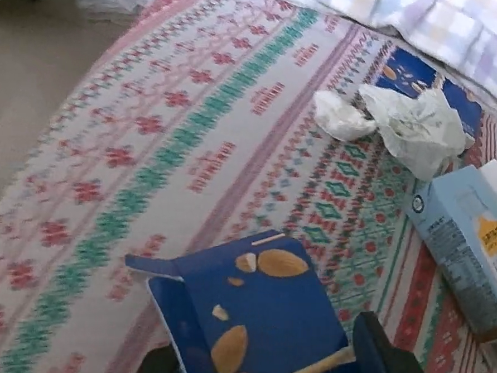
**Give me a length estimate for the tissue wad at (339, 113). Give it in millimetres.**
At full length, the tissue wad at (339, 113) measures close to 41 millimetres.

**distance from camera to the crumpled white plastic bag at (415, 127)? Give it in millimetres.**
The depth of the crumpled white plastic bag at (415, 127) is 166 millimetres.

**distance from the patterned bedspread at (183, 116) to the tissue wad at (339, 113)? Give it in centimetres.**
From the patterned bedspread at (183, 116) to the tissue wad at (339, 113) it is 9.7 centimetres.

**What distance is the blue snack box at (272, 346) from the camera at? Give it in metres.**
The blue snack box at (272, 346) is at a depth of 0.106 metres.

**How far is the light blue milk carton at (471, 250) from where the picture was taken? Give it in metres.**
From where the picture was taken, the light blue milk carton at (471, 250) is about 0.161 metres away.

